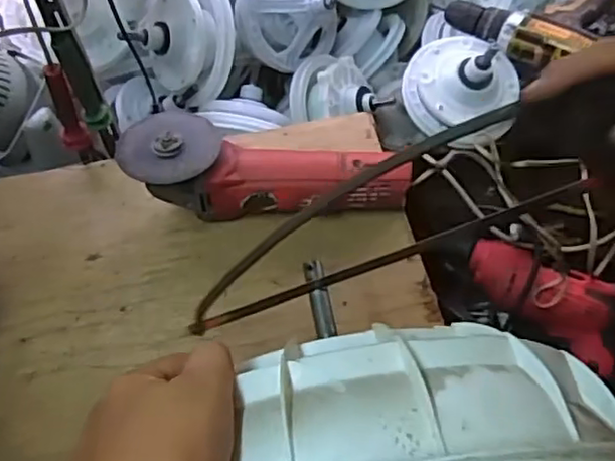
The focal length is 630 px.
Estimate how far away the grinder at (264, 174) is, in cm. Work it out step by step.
Edges: (116, 150), (405, 202)
Physical size ≈ 29.8 cm
Size in pixels = √((405 − 116)² + (202 − 150)²) = 294 px
Depth = focal length × physical size / size in pixels = 630 × 29.8 / 294 = 63.9 cm
